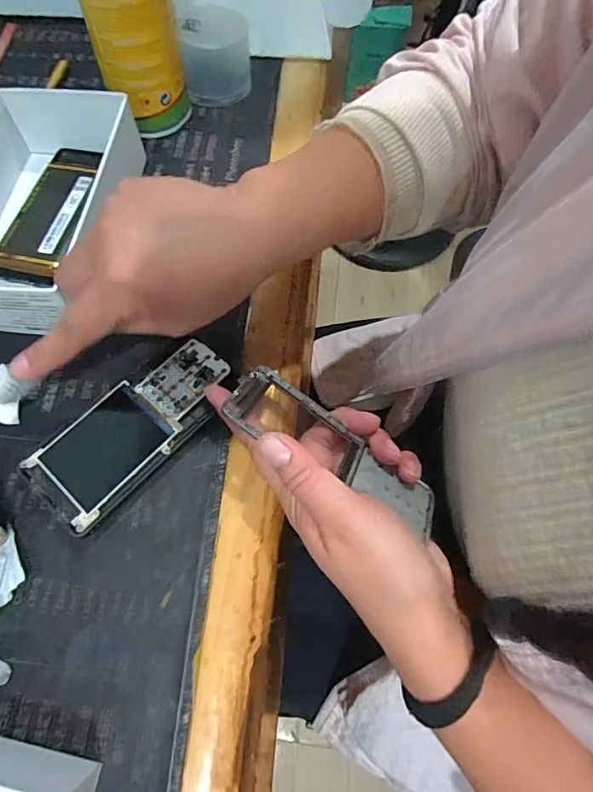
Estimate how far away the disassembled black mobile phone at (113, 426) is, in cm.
28.7
